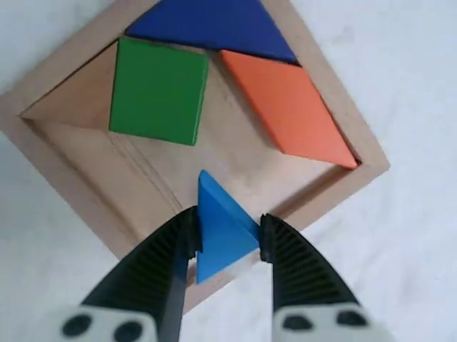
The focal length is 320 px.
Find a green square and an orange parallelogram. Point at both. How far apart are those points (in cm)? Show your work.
Green square: pixel (158, 88), depth ≈ 12.1 cm
Orange parallelogram: pixel (285, 107), depth ≈ 13.1 cm
Offset in the image plane ≈ 4.9 cm
Depth offset = 13.1 - 12.1 = 1.0 cm
Total distance = √(offset in the image plane² + depth offset²) = √(4.9² + 1.0²) = 5.0 cm
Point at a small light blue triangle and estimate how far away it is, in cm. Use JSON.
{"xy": [218, 224], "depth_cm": 12.2}
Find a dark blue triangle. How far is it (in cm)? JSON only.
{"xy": [215, 24], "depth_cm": 12.0}
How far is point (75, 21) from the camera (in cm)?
12.4
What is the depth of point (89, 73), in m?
0.12
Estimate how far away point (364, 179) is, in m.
0.14
